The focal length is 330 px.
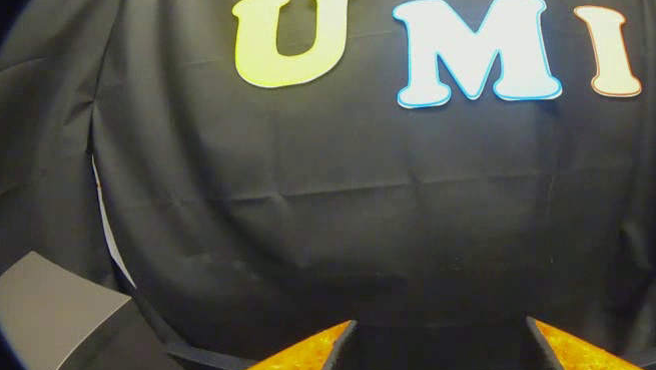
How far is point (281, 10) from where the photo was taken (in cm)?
71.2

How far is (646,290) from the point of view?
516mm

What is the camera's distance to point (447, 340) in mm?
701

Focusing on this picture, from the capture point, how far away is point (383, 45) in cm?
65.5

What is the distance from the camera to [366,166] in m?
0.690

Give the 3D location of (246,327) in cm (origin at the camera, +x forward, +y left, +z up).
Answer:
(85.2, 26.8, -44.6)

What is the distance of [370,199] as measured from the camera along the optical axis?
695 millimetres

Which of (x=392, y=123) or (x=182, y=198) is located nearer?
(x=392, y=123)

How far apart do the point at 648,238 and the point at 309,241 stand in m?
0.843

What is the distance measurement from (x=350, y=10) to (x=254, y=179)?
0.493 m

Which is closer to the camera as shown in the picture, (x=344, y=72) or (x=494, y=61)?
(x=494, y=61)

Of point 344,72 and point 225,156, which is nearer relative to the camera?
point 344,72

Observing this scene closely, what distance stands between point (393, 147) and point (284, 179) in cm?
25.6

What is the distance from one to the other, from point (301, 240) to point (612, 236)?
756 millimetres

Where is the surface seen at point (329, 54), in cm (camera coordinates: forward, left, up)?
(69.1, 1.9, 33.0)

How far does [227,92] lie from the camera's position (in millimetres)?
755

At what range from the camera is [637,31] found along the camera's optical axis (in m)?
0.468

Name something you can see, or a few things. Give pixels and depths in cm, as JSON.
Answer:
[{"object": "cloth", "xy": [440, 211], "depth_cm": 65.4}]
